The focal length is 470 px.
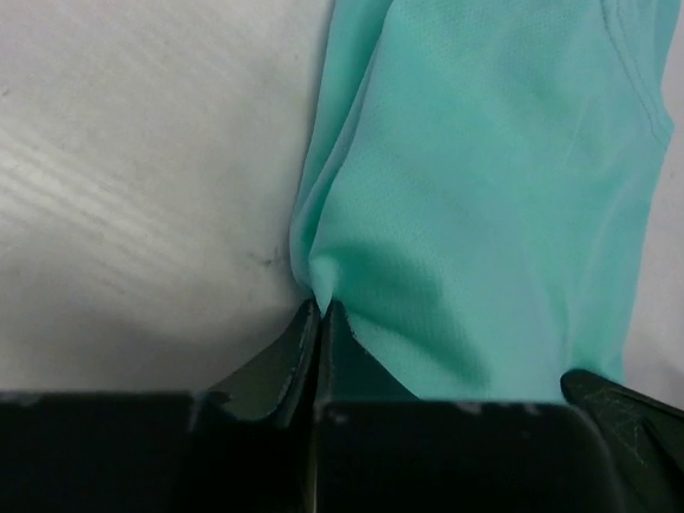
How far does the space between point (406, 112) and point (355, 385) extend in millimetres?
111

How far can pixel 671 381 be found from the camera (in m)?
0.296

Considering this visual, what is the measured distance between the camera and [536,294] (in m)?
0.201

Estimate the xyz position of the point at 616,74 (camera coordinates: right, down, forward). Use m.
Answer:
(0.143, -0.095, 0.241)

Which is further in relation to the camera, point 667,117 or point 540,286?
point 667,117

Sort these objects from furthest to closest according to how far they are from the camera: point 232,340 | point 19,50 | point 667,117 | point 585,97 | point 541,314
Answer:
point 667,117 → point 585,97 → point 541,314 → point 232,340 → point 19,50

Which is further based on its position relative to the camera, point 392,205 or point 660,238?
point 660,238

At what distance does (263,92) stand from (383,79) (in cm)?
4.1

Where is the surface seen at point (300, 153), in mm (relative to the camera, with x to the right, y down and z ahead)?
(-14, -34, 153)

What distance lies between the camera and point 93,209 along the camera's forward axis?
12.0 centimetres

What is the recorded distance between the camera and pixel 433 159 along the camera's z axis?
0.552 ft

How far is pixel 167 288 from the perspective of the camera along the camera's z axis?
130mm

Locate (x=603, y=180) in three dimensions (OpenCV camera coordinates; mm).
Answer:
(131, -38, 234)

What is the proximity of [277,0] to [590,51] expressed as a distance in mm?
162

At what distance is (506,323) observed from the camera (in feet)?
0.595

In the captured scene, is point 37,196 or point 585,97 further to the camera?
point 585,97

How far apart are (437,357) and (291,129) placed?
3.55 inches

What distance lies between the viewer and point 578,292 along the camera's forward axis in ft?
0.732

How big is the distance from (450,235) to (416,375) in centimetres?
5.0

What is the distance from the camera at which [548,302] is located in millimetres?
208

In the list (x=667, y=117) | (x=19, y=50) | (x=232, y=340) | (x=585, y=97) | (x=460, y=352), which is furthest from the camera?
(x=667, y=117)

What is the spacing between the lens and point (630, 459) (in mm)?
196

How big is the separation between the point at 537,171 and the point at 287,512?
0.182 meters
